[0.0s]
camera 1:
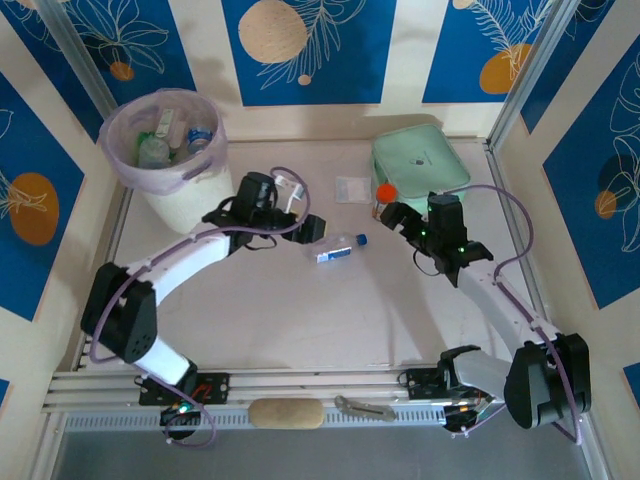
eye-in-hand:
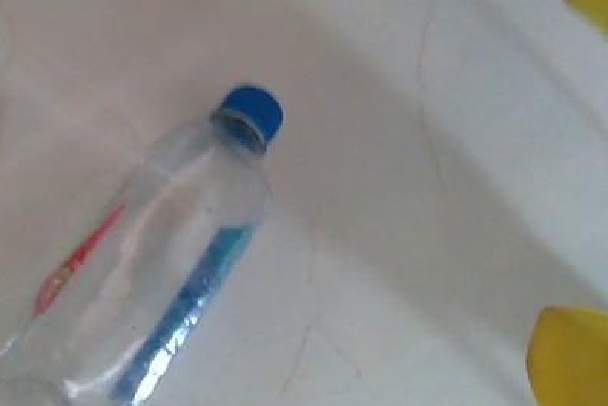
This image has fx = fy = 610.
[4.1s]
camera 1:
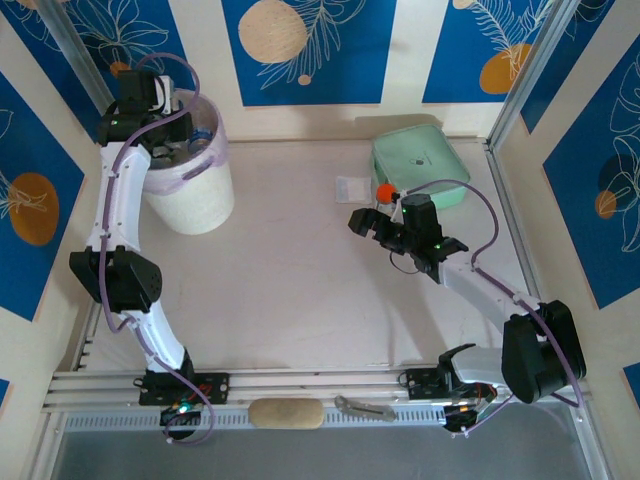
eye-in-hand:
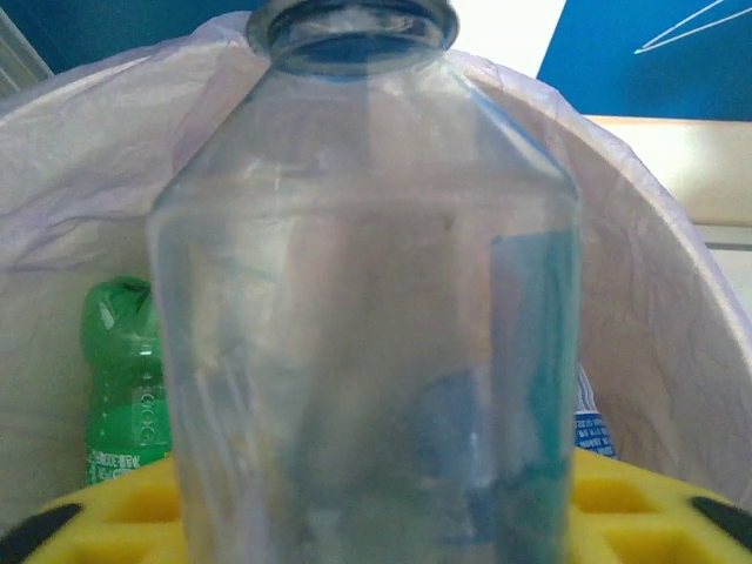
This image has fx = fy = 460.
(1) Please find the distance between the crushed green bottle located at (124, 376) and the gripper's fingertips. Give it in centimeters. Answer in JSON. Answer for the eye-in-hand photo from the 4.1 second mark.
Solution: {"result_cm": 15.7}
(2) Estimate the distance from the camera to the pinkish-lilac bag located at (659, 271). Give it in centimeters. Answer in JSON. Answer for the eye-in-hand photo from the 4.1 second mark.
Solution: {"result_cm": 13.9}
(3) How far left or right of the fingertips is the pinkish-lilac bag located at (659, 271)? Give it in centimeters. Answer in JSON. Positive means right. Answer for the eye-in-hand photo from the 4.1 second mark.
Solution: {"right_cm": 8.4}
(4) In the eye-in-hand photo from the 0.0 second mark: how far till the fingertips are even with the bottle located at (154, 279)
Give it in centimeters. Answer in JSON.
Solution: {"result_cm": 11.2}
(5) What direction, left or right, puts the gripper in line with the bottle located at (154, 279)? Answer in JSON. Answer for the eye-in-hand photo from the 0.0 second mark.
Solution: {"result": "left"}
